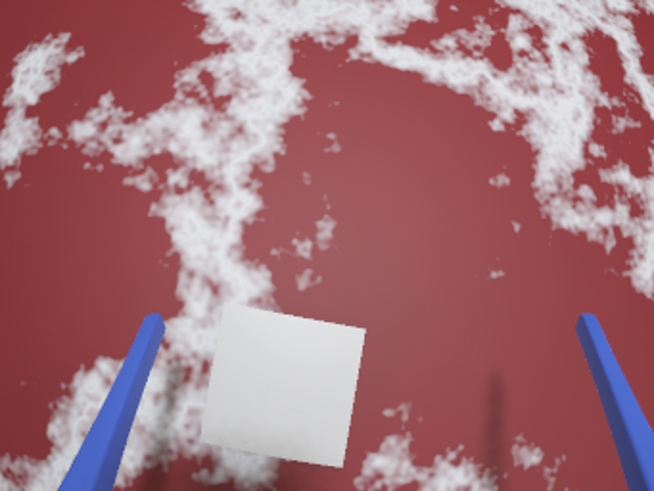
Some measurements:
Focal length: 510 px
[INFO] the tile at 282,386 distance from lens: 16 cm
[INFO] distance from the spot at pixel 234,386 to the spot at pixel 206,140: 9 cm
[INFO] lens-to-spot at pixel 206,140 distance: 18 cm
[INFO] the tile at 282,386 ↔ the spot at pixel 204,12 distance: 15 cm
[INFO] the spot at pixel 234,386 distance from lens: 16 cm
